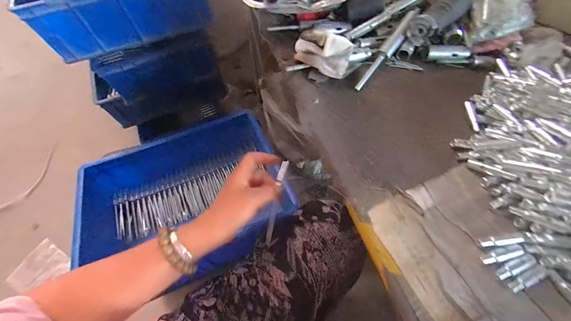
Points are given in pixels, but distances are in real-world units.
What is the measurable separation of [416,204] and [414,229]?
0.103 ft

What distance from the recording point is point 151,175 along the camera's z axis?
60.9cm

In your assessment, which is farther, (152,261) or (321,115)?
(321,115)

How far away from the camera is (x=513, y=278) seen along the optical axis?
0.264m

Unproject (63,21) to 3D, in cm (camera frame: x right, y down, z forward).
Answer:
(-48.5, -30.5, 55.0)

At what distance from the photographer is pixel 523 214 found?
0.964 ft

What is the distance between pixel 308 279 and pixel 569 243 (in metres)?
0.299

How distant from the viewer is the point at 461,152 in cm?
34.2

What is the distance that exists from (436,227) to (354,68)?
259 mm

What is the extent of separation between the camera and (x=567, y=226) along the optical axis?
272 millimetres

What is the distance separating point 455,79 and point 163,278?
0.513 meters

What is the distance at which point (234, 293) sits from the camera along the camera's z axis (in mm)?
396

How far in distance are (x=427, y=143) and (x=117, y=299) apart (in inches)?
16.87

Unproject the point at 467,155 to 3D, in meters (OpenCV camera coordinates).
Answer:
(0.245, -0.006, 0.338)

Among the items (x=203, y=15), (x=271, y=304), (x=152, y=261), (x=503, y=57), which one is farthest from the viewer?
(x=203, y=15)

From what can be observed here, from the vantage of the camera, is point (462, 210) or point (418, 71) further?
point (418, 71)

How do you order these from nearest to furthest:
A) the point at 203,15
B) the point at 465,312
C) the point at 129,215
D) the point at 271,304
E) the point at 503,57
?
the point at 465,312, the point at 271,304, the point at 503,57, the point at 129,215, the point at 203,15

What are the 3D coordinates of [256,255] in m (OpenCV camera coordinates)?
(-0.047, 0.154, 0.405)

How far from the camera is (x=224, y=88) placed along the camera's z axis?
37.37 inches

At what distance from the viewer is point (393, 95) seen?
391 mm

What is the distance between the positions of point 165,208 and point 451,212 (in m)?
0.600

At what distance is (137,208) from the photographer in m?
0.602
